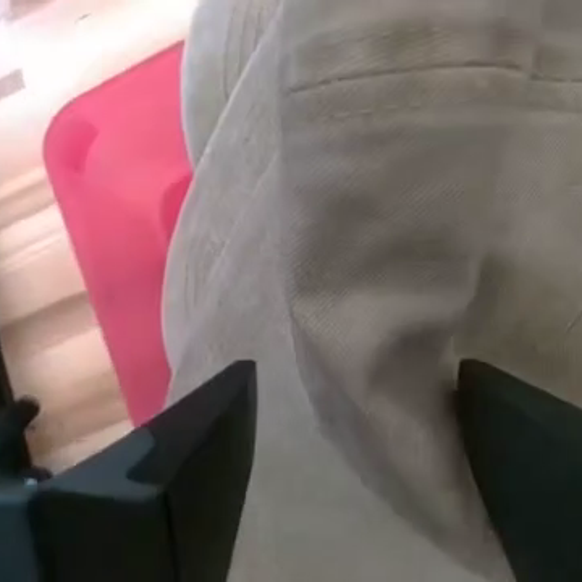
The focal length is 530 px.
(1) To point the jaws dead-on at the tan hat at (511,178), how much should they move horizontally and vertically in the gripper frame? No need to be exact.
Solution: Right 0.03 m / up 0.04 m.
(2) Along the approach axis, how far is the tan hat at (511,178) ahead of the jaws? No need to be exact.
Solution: Approx. 0.01 m.
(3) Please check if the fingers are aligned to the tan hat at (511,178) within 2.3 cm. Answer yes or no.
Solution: No.
